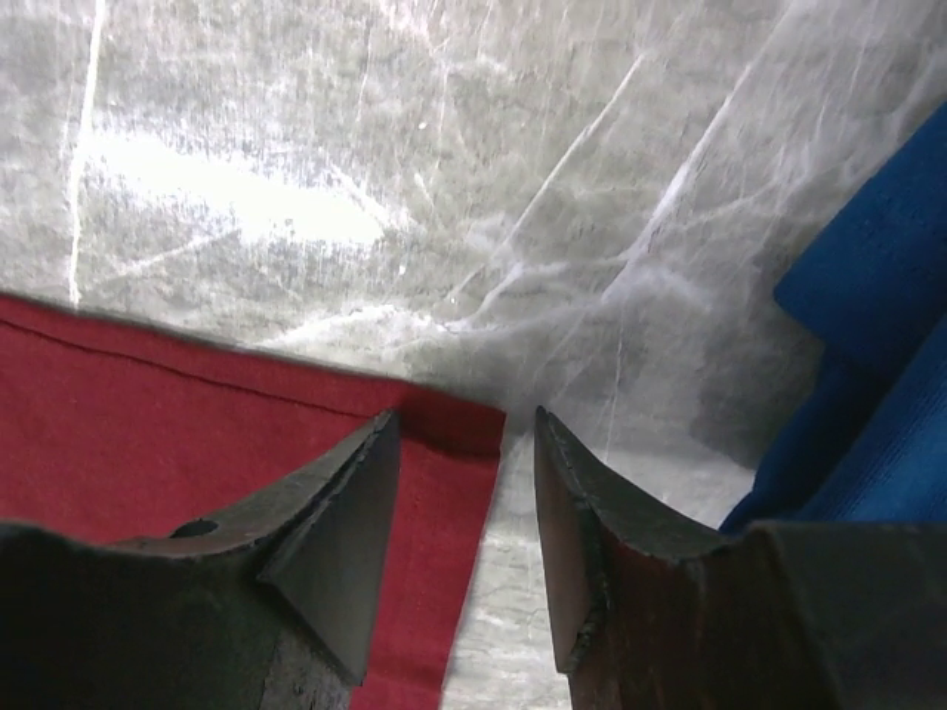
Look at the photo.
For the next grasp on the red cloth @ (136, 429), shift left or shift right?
Left
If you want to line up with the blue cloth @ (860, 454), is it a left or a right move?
Right
